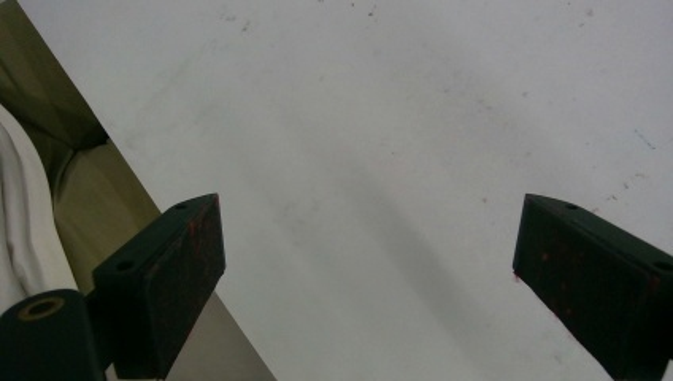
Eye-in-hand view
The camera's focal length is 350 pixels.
1. Not the pixel distance, the real one: how far is point x=21, y=132 from point x=308, y=148? I need it in inches. Number only.
14.7
2. Not the pixel distance, the real one: how far is point x=164, y=97 from point x=488, y=113? I need it in inches. Number only.
9.5
3. Not the pixel distance, the real one: how far is point x=446, y=243 from point x=621, y=351? I need it in inches. Number only.
6.3
4. Of point x=21, y=132 and point x=488, y=113, which has the smaller depth?
point x=488, y=113
